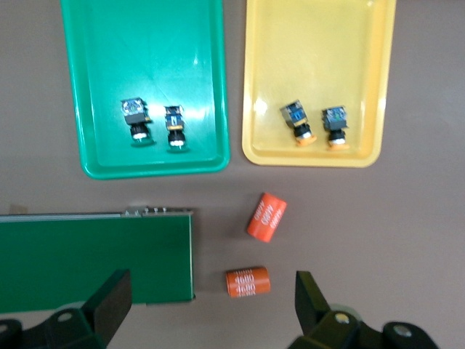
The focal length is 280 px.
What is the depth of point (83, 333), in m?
0.10
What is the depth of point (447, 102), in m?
0.56
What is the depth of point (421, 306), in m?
0.61
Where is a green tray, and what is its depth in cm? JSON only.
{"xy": [155, 51], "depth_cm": 48.4}
